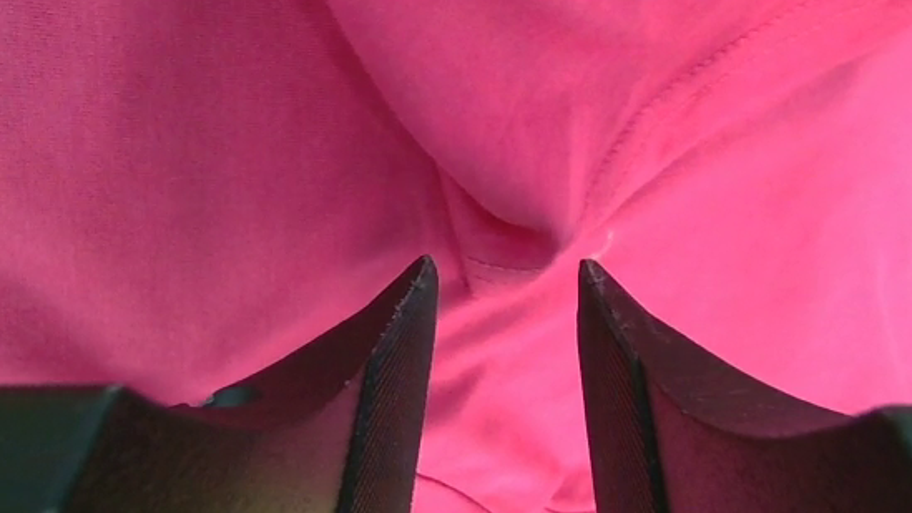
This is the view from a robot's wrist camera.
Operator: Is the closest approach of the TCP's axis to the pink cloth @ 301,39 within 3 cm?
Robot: No
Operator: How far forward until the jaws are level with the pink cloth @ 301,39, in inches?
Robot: Roughly 0.9 in.
